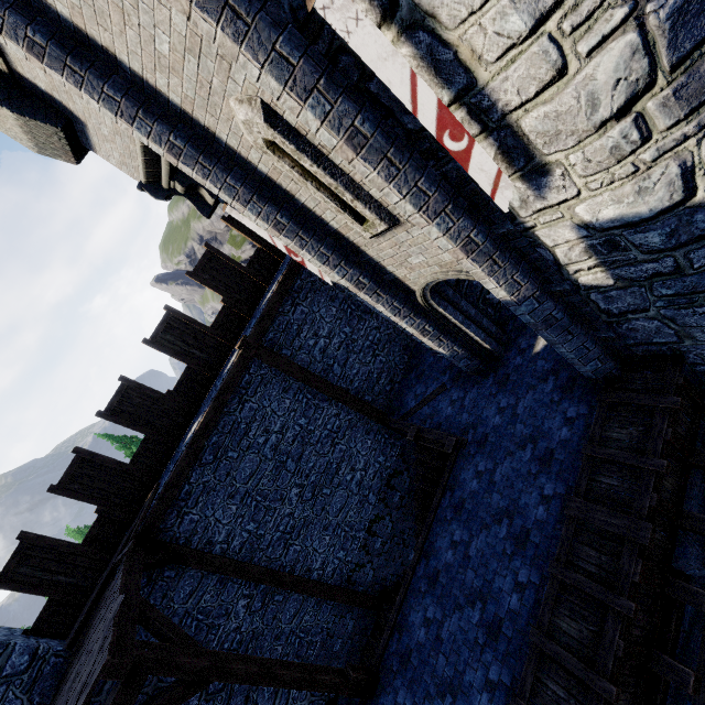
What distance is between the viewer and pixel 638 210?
12.4 feet

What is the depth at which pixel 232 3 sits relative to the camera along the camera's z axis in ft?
10.5

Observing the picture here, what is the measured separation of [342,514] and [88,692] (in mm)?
6699

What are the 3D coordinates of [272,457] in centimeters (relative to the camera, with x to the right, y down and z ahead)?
(-217, 286, 958)

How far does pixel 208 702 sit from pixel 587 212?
36.5 ft

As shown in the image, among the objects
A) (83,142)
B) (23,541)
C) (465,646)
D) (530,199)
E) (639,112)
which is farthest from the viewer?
(23,541)

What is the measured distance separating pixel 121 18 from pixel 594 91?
5.45 m

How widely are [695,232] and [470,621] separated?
22.0ft

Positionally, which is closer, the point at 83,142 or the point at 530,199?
the point at 530,199

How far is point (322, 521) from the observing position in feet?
33.6

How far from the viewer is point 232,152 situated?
19.2 ft

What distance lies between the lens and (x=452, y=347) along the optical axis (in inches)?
330

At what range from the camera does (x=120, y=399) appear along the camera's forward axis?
878 centimetres

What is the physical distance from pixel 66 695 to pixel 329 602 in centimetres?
652

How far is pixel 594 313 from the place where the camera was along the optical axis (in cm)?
562

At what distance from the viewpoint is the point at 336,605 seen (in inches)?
411

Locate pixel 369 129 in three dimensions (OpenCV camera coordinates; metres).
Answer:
(0.19, -2.43, 3.84)

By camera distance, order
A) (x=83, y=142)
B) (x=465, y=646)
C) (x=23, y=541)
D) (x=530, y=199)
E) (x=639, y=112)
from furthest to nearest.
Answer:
(x=23, y=541) > (x=83, y=142) > (x=465, y=646) > (x=530, y=199) > (x=639, y=112)

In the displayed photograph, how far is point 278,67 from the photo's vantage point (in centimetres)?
349

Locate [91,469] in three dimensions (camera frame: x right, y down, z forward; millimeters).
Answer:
(-6276, 2826, 8492)

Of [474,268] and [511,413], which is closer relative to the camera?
[474,268]

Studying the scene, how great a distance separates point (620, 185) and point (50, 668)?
11279 millimetres
